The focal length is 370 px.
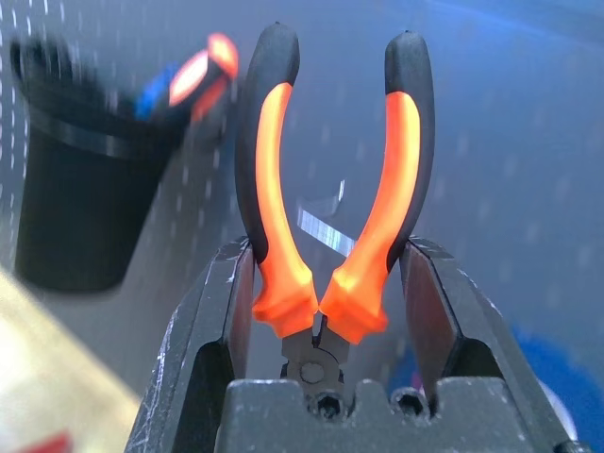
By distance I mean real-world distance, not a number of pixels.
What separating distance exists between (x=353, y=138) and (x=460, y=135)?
0.190 feet

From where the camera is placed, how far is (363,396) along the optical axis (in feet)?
0.212

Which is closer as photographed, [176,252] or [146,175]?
[146,175]

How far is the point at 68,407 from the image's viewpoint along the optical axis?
364 millimetres

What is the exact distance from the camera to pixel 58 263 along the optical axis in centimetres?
21.0

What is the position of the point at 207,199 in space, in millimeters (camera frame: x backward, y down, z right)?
(-285, -19, -68)

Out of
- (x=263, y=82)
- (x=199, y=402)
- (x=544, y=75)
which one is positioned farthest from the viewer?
(x=544, y=75)

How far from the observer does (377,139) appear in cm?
21.3

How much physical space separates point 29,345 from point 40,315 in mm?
47

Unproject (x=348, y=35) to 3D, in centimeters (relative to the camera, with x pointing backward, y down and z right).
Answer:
(-20.9, -10.6, 2.9)

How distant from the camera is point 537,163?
0.586 ft

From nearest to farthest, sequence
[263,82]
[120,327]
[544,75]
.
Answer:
[263,82] < [544,75] < [120,327]

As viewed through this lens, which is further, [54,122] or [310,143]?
[310,143]

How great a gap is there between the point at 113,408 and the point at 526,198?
40.8 cm

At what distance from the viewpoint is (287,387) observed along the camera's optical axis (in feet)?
0.218

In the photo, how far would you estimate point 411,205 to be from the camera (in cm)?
12.1

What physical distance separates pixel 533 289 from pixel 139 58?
12.13 inches

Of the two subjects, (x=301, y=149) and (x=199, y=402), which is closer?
(x=199, y=402)

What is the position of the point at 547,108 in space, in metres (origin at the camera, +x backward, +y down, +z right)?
(-0.172, -0.054, 0.116)

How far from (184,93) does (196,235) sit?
118mm

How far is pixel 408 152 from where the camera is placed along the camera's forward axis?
117 mm

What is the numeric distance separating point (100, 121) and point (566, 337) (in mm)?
255

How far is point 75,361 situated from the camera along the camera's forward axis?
0.409 metres
